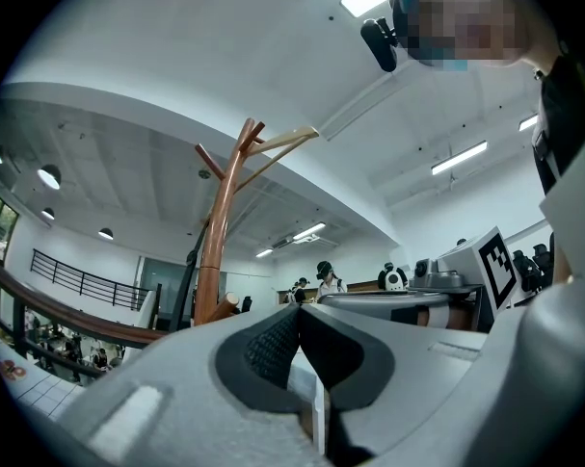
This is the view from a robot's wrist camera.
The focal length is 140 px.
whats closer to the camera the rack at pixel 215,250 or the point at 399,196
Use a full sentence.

Of the rack at pixel 215,250 and the point at 399,196, the camera is closer to the rack at pixel 215,250.

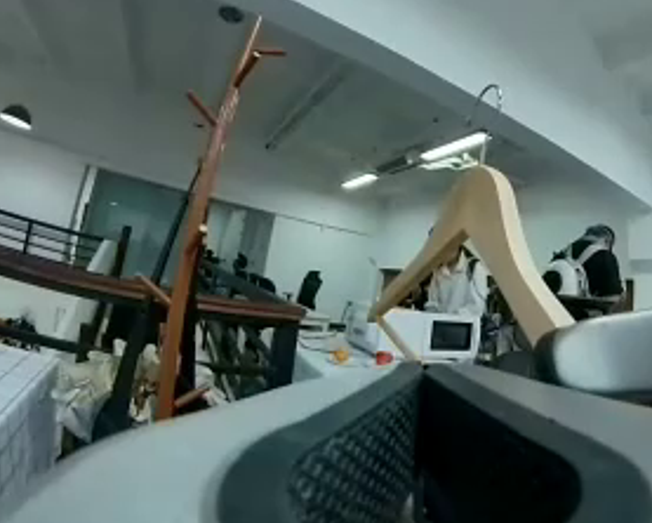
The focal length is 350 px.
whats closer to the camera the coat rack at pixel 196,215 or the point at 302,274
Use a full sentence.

Of the coat rack at pixel 196,215 and the point at 302,274, the camera is closer to the coat rack at pixel 196,215.

